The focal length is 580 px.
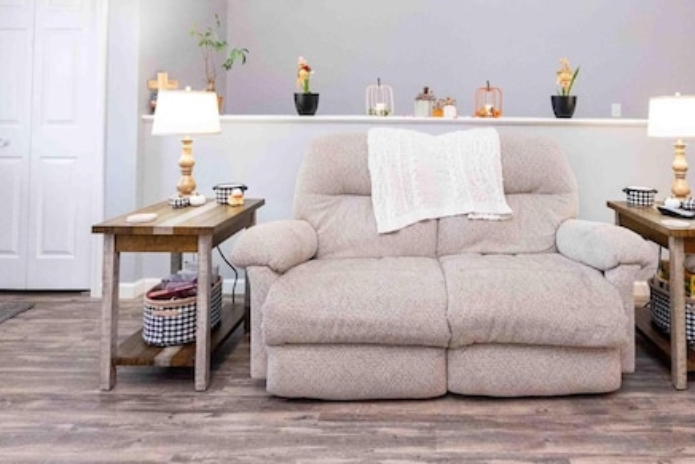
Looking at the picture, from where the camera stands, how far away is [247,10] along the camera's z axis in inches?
207

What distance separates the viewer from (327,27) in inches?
206

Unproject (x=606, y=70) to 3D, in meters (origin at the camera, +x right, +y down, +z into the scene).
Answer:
(2.32, -1.44, 5.00)

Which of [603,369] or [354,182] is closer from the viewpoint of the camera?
[603,369]

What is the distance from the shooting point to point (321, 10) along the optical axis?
523 centimetres

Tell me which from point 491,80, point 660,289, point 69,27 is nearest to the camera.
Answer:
point 660,289

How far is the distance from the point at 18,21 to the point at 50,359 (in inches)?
89.9

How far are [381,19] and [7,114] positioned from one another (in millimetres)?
3036

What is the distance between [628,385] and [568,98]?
1.96 m

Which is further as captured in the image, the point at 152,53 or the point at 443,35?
the point at 443,35

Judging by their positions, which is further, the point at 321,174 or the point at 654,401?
the point at 321,174

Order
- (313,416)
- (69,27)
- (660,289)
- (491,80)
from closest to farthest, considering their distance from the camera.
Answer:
(313,416)
(660,289)
(69,27)
(491,80)

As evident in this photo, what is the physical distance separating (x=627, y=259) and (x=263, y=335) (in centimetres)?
130

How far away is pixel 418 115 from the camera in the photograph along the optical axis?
390cm

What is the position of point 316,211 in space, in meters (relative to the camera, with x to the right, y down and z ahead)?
(-0.13, -0.09, 2.60)

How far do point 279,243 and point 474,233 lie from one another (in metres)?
0.89

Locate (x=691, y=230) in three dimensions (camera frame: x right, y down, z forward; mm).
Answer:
(1232, -5, 1996)

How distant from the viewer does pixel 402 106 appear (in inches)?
206

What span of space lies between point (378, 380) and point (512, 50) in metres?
4.00

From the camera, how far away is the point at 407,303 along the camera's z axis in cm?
194

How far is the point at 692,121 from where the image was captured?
93.2 inches

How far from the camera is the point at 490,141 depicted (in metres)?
2.63

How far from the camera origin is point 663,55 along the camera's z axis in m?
4.94
